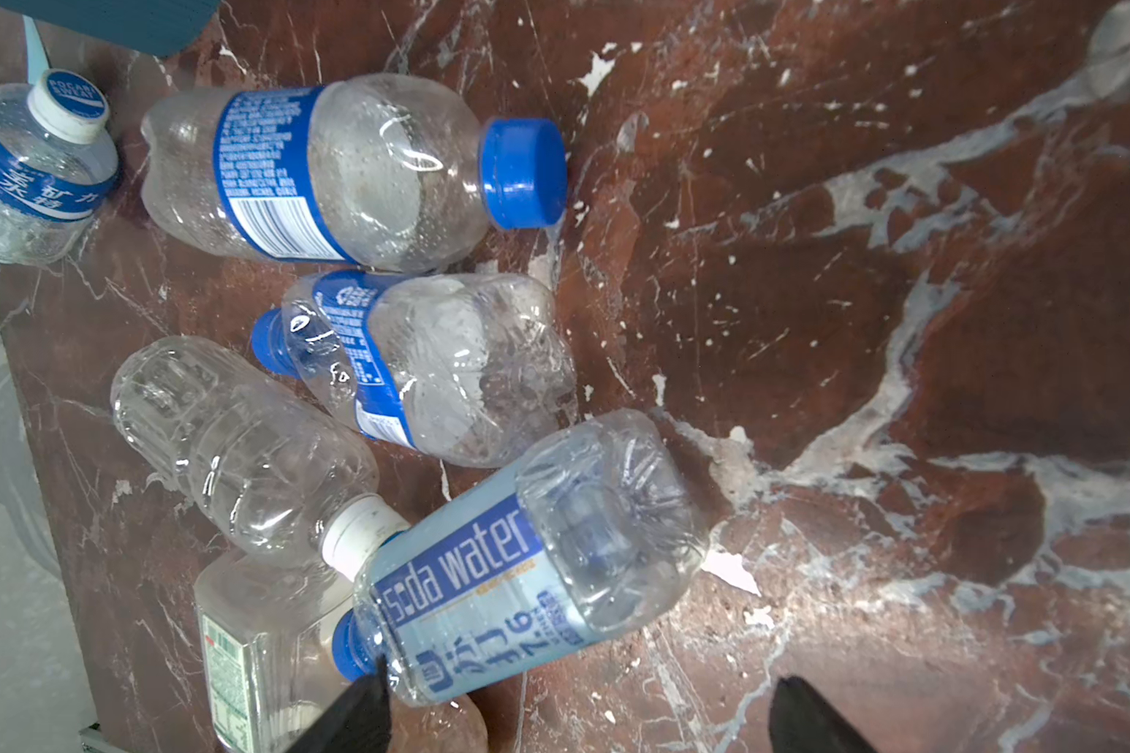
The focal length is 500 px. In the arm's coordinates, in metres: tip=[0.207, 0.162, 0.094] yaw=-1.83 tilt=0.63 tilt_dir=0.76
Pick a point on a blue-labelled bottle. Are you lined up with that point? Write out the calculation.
Blue-labelled bottle: at (564, 551)
Spot straight below the gripper: (638, 616)
Error right in the image ≈ -0.018 m
Error up in the image ≈ 0.014 m
Image right, in the arm's axes = (cos(yaw), sin(yaw)) = (cos(-1.83), sin(-1.83)) = (-0.256, -0.967)
Image up, in the arm's axes = (-sin(yaw), cos(yaw)) = (0.967, -0.256)
Move = error right × image right + error up × image up = -0.018 × (-0.256, -0.967) + 0.014 × (0.967, -0.256) = (0.018, 0.014) m
Goal = tip + move = (0.207, 0.162) + (0.018, 0.014) = (0.225, 0.176) m
Length of the move = √(0.018² + 0.014²) = 0.023 m
Lined up (within 0.02 m)? 0.023 ≥ 0.02, so no
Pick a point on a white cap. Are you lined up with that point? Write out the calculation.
White cap: at (365, 524)
Spot straight below the gripper: (638, 616)
Error right in the image ≈ -0.125 m
Error up in the image ≈ -0.005 m (measured in the arm's xy plane; from this camera angle, the point appears above the landing spot)
Image right, in the arm's axes = (cos(yaw), sin(yaw)) = (cos(-1.83), sin(-1.83)) = (-0.256, -0.967)
Image up, in the arm's axes = (-sin(yaw), cos(yaw)) = (0.967, -0.256)
Move = error right × image right + error up × image up = -0.125 × (-0.256, -0.967) + (-0.005) × (0.967, -0.256) = (0.027, 0.122) m
Goal = tip + move = (0.207, 0.162) + (0.027, 0.122) = (0.234, 0.284) m
Length of the move = √(0.027² + 0.122²) = 0.125 m
Lined up (within 0.02 m)? 0.125 ≥ 0.02, so no
